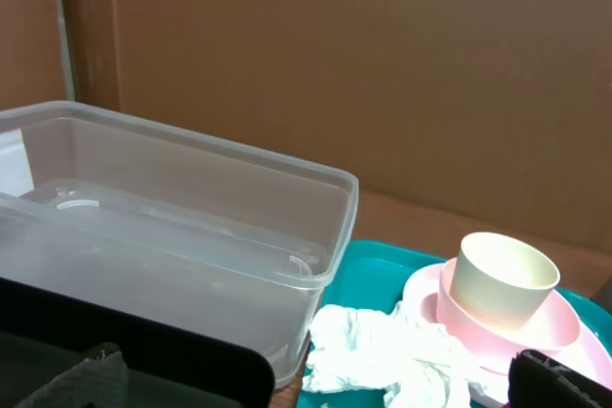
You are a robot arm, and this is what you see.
[request] do the fingertips overshoot the pink bowl at pixel (548, 334) when the gripper goes 0.1 metres forward?
[reply] no
[request] What lateral direction in this image must the teal tray at pixel (377, 267) travel to become aligned with the gripper?
[reply] left
[request] which way to slide the pink bowl at pixel (548, 334) so it lines up with the gripper, left or right in the photo?
[reply] left
